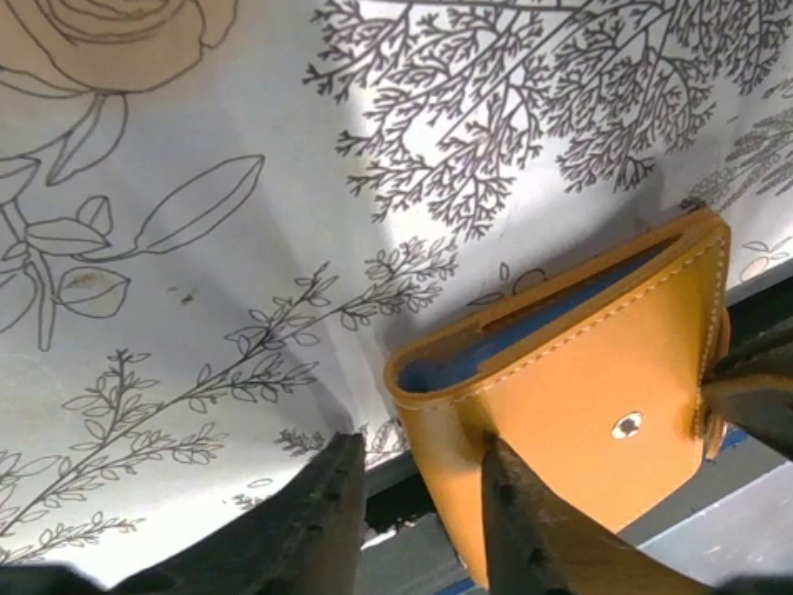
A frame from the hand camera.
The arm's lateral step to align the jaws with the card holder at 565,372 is 30 mm right.
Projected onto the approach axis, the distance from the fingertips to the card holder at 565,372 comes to 10 mm.
